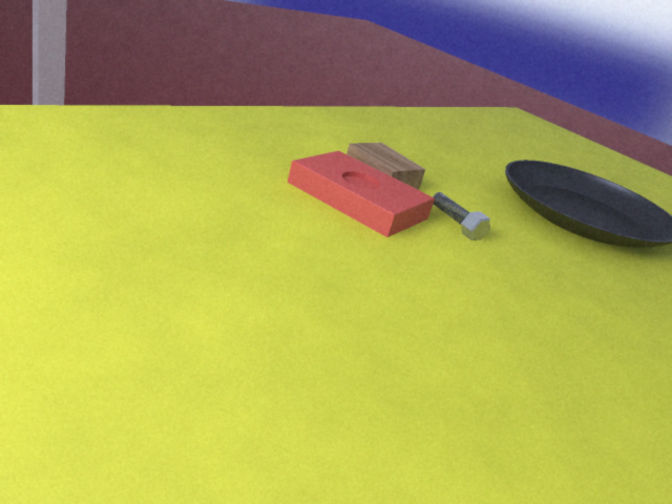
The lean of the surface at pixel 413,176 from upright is 0°.
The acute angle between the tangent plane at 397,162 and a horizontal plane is 0°.
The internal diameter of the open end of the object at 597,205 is 13 centimetres.
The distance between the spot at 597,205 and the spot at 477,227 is 18 centimetres.
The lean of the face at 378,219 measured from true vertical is 0°.
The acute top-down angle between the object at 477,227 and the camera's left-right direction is 57°.
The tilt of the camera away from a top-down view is 62°.
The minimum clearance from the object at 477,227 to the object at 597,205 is 6 centimetres.
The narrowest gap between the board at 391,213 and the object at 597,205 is 8 centimetres.
